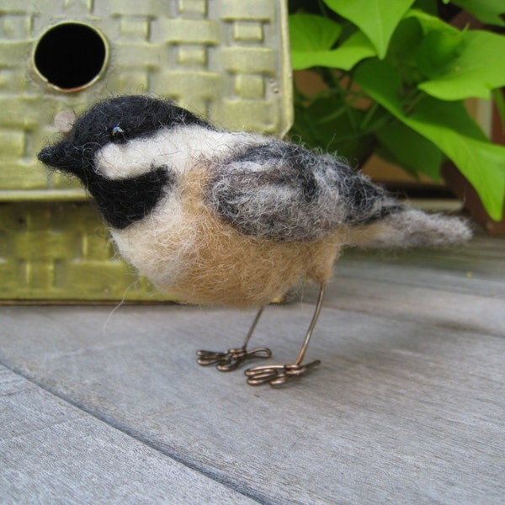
Of the black capped chickadee figurine and the wire foot at <231, 358>, the one you would call bigger is the black capped chickadee figurine.
The distance between the lens and the wire foot at <231, 358> is 26.1 cm.
